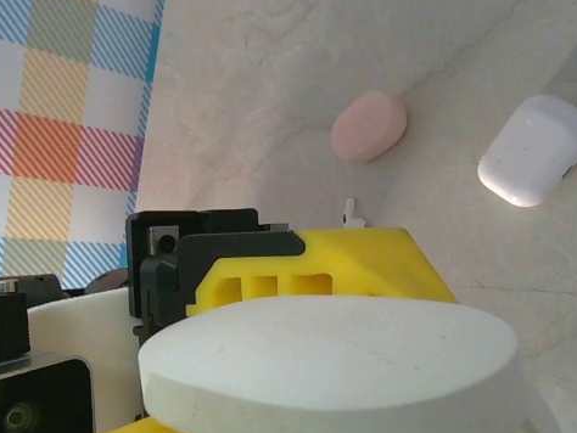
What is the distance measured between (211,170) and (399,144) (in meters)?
0.256

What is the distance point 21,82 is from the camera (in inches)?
24.87

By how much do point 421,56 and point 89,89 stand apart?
516 mm

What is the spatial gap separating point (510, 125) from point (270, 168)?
0.783ft

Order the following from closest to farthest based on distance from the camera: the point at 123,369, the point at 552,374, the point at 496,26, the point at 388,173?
1. the point at 123,369
2. the point at 552,374
3. the point at 496,26
4. the point at 388,173

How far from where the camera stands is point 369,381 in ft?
0.171

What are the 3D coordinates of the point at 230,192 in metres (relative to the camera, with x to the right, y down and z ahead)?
(-0.064, -0.026, 0.523)

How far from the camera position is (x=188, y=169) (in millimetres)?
596

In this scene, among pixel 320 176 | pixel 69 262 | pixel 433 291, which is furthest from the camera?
pixel 69 262

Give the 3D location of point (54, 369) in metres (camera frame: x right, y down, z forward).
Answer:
(-0.057, 0.037, 0.111)

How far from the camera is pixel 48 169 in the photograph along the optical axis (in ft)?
2.194

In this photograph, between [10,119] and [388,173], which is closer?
[388,173]

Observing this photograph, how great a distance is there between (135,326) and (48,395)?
4.1cm

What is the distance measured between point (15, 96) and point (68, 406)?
2.099 feet

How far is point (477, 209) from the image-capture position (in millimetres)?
318

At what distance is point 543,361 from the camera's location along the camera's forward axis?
0.916ft

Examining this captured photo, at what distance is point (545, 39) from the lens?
0.299 m

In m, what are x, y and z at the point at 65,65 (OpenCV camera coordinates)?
(-0.316, -0.214, 0.666)

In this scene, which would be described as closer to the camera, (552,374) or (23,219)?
(552,374)

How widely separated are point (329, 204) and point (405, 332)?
1.157 ft

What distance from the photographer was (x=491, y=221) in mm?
311

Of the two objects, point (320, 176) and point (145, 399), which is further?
point (320, 176)

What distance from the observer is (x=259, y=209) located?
0.484 m
